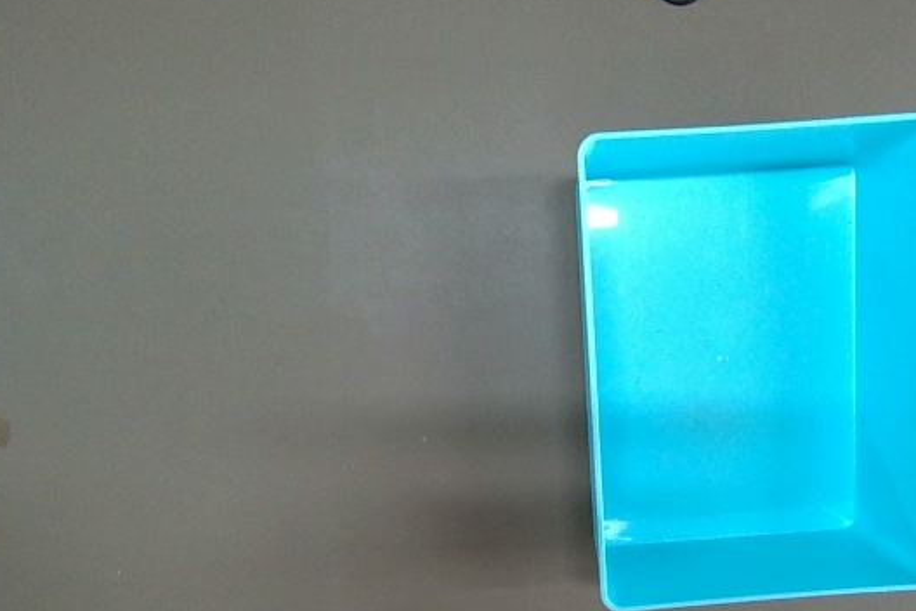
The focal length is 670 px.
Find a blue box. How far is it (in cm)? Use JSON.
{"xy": [767, 261], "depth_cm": 53.5}
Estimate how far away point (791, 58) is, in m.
0.515
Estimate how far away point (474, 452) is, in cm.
55.2
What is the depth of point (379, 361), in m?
0.541
